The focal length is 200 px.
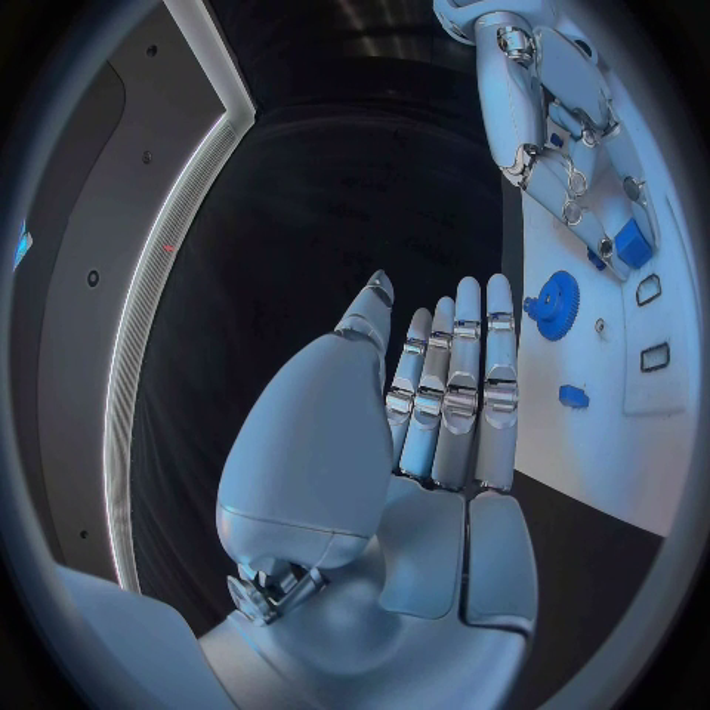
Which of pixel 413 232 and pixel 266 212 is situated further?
pixel 266 212

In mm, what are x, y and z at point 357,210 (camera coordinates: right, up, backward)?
(-5, 417, -650)

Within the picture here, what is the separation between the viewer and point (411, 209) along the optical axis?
0.610 metres

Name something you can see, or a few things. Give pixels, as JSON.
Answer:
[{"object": "gear", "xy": [556, 303]}]

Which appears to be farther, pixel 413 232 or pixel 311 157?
pixel 311 157

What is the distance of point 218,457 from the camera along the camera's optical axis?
1.934 ft

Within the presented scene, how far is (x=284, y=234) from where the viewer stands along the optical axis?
69.5 cm

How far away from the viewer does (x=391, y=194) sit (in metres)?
0.636

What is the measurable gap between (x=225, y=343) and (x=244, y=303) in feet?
0.468

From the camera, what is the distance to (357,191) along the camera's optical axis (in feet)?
2.186

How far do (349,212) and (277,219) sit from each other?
31.5 cm

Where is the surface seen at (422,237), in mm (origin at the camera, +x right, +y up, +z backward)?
(206, 306, -587)

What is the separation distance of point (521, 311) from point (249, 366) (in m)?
0.731

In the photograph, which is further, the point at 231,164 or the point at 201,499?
the point at 231,164

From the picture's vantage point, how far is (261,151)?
88.0cm

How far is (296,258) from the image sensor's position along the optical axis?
662mm

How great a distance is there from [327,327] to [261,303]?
0.274 meters

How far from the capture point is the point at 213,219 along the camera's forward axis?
0.836 metres
